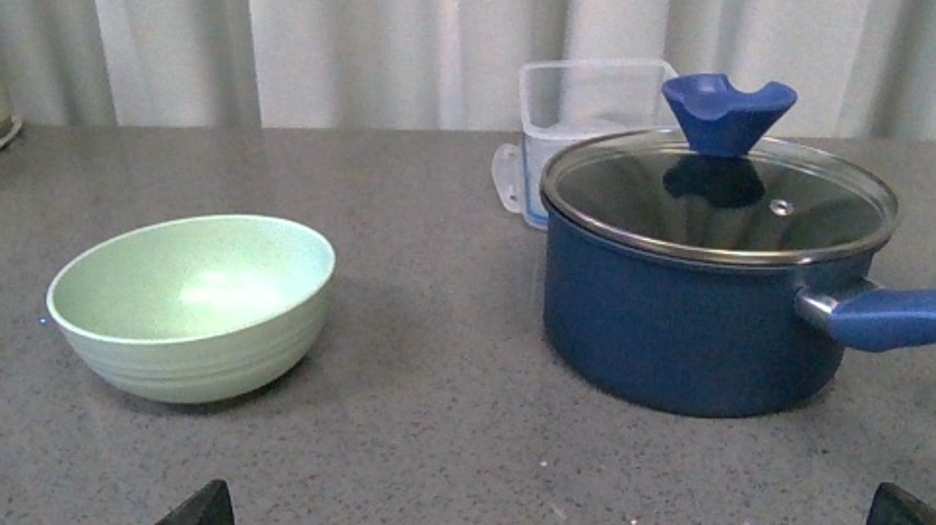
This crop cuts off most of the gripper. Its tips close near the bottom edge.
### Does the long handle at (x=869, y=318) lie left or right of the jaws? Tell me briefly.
right

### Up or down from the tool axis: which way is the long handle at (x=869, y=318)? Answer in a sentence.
Move the gripper down.

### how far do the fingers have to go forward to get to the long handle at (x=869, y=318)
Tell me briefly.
Approx. 0.181m.

